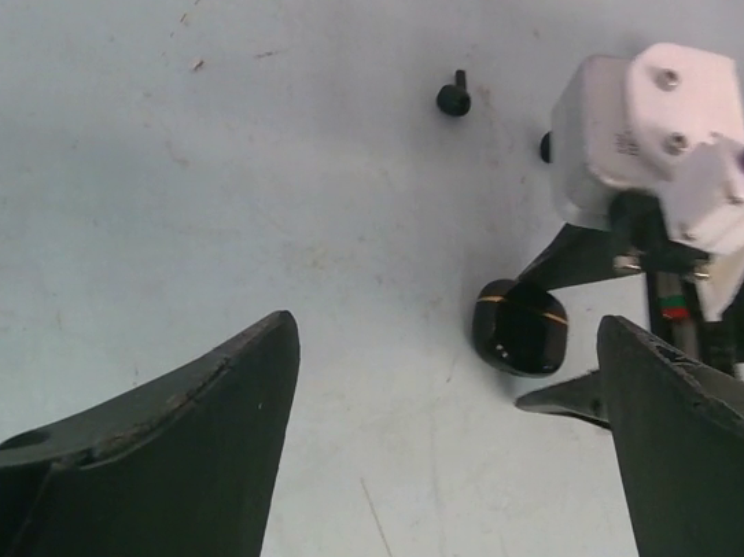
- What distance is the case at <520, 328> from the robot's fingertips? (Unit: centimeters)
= 14.0
